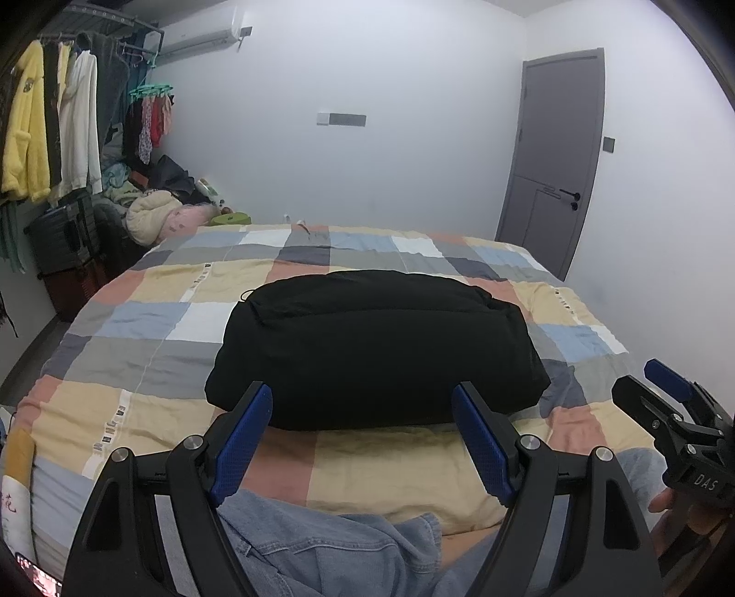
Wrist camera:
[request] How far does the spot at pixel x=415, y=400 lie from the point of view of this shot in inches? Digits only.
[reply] 14
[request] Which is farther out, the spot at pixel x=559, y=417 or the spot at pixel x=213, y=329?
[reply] spot at pixel x=213, y=329
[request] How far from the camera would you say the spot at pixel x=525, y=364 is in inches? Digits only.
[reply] 16
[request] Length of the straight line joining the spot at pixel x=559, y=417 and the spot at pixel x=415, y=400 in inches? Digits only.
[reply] 14
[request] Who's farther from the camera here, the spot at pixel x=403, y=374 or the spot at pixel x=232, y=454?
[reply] spot at pixel x=403, y=374
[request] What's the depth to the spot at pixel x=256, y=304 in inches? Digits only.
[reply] 17
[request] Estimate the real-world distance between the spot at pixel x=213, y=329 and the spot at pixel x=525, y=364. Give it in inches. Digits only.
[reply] 25
